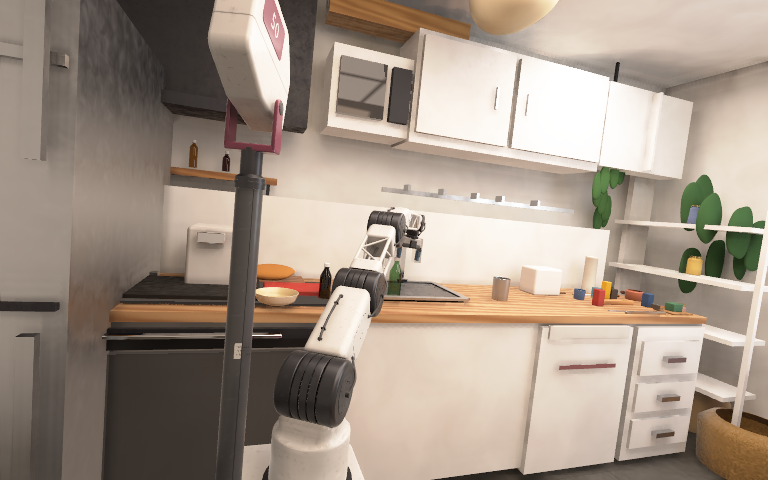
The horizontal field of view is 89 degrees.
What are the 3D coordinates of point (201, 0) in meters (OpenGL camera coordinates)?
(-0.932, 1.222, -2.001)

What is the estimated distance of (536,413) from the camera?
2.068 metres

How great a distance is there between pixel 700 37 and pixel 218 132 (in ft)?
10.474

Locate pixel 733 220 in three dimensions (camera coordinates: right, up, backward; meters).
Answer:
(2.334, 0.130, -2.617)

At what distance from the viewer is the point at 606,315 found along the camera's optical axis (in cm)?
219.1

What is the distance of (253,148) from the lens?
74.8cm

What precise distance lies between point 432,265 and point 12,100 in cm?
216.7

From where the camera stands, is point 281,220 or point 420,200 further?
point 420,200

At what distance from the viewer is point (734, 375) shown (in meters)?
2.880

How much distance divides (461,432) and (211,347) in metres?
1.274

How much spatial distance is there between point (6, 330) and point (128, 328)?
0.397 metres

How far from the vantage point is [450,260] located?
2708mm

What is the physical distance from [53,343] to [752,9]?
3595mm

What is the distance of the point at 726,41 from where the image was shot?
8.554ft

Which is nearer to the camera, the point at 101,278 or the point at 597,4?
the point at 101,278

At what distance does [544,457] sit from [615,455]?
55.1 centimetres

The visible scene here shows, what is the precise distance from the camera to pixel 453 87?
243.9 cm

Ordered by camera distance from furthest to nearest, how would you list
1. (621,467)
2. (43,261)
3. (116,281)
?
(621,467) > (116,281) > (43,261)

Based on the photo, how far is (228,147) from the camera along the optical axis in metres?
0.749

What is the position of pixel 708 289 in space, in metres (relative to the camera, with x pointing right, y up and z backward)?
(2.552, -0.389, -3.082)

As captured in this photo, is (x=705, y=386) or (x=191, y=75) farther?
(x=705, y=386)

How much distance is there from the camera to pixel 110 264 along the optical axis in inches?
54.86

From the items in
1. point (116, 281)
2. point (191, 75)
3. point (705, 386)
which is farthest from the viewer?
point (705, 386)
